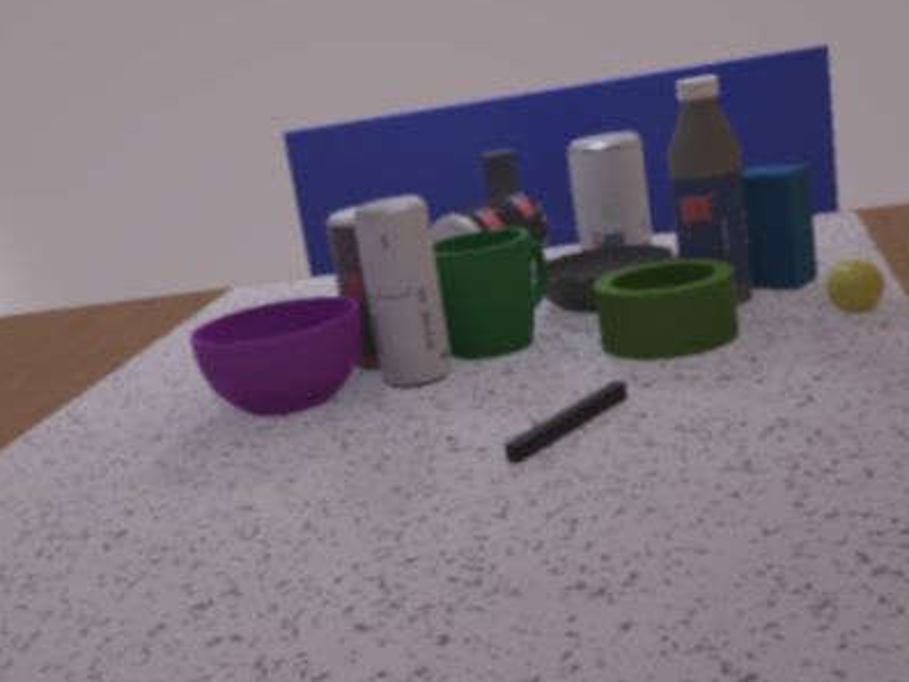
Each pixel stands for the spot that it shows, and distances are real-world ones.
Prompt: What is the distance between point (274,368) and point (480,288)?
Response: 7 inches

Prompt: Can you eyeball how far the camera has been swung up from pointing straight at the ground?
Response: 75 degrees

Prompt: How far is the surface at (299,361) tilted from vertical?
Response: 8 degrees

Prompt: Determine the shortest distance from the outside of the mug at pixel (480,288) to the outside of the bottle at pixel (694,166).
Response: 4 inches

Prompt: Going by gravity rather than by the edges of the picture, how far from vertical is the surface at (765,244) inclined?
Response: 0 degrees

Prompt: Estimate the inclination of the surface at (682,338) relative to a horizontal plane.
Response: 90 degrees

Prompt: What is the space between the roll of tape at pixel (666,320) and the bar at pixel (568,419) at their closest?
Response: 3 inches

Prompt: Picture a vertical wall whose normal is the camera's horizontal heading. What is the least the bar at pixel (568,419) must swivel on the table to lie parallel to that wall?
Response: 50 degrees

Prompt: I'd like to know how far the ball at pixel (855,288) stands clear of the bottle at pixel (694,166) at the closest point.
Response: 3 inches

